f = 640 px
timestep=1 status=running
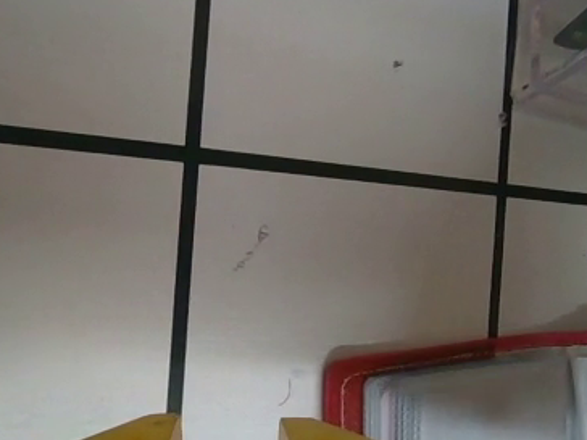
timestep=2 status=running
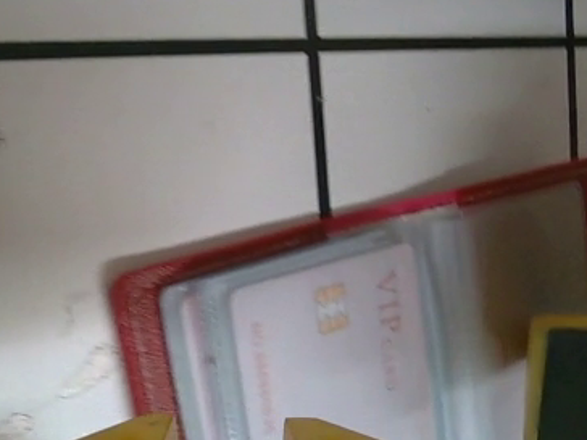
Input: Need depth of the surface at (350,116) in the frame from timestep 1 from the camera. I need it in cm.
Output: approximately 17.3 cm
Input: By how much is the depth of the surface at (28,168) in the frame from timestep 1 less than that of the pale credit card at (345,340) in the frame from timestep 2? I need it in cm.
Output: 3.4 cm
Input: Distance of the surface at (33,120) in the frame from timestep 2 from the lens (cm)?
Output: approximately 12.8 cm
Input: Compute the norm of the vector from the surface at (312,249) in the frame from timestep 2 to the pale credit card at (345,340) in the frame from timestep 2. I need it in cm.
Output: approximately 2.6 cm
